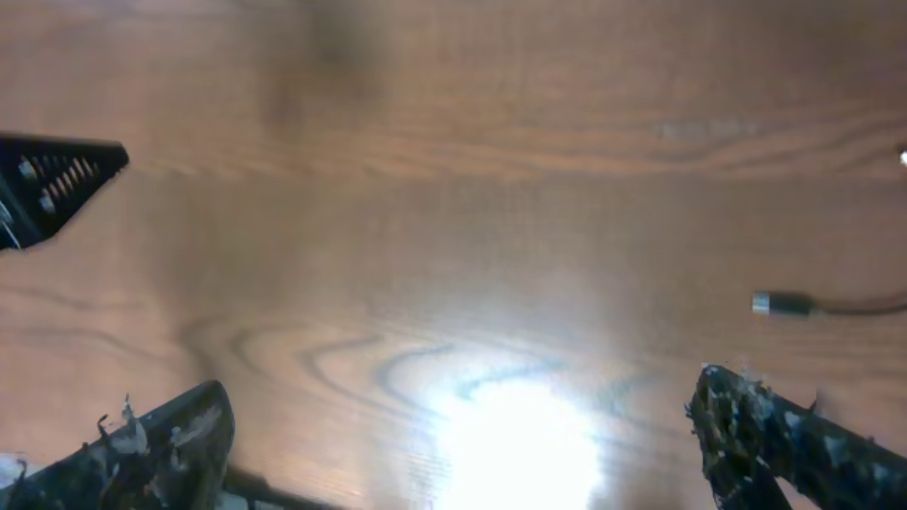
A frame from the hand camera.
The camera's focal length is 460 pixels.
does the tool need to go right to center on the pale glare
yes
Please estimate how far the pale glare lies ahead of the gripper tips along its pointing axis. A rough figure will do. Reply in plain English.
For the fingertips to be even with the pale glare, the arm must advance 265 mm.
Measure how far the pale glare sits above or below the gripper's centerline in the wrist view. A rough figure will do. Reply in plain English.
The up/down move of the end effector in its own frame that lines it up with the pale glare is 295 mm down.
